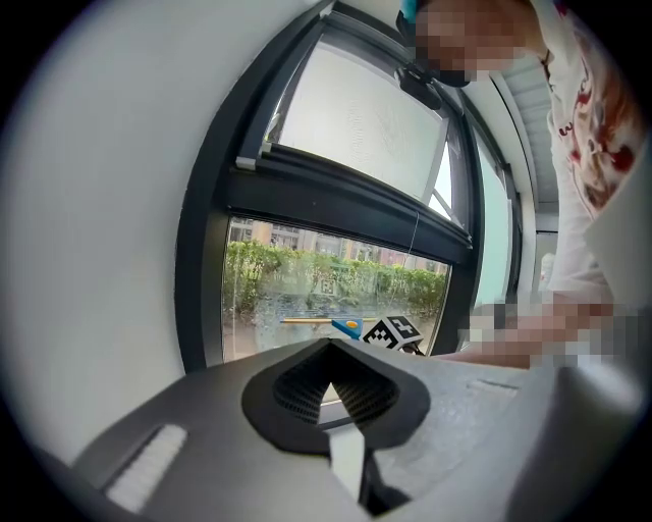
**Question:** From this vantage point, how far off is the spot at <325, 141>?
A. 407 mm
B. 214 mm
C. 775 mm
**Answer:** A

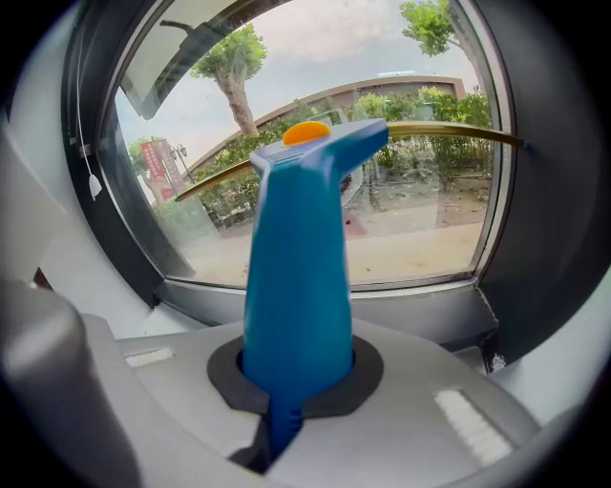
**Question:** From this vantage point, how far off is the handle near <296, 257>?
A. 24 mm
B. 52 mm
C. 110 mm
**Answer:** B

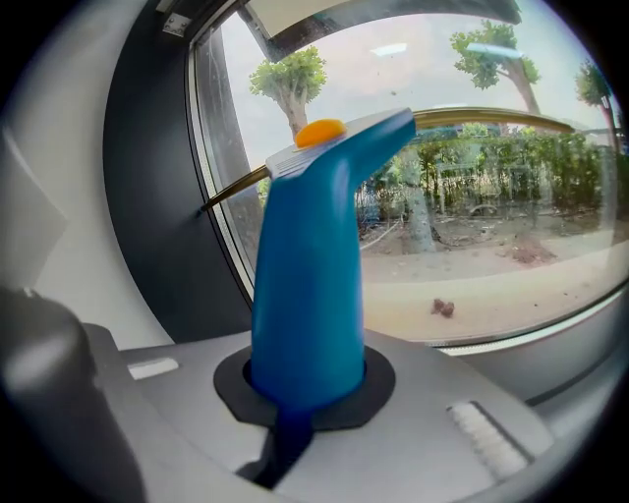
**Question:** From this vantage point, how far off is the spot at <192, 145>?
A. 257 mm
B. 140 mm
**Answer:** B

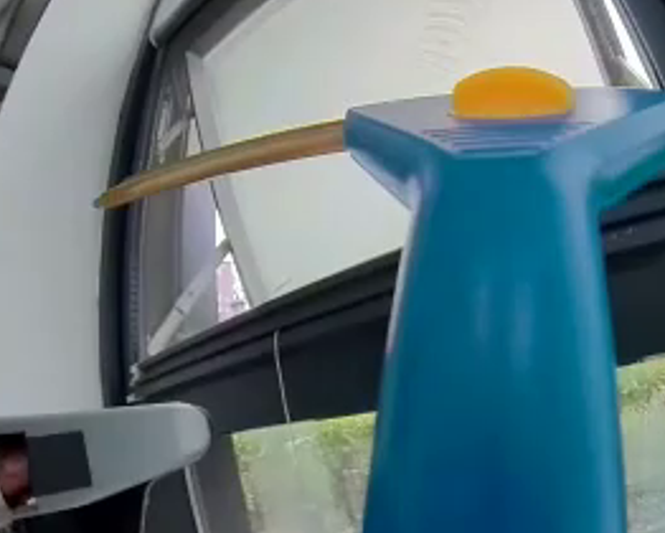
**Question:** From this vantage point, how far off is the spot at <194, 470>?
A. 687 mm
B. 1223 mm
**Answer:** A

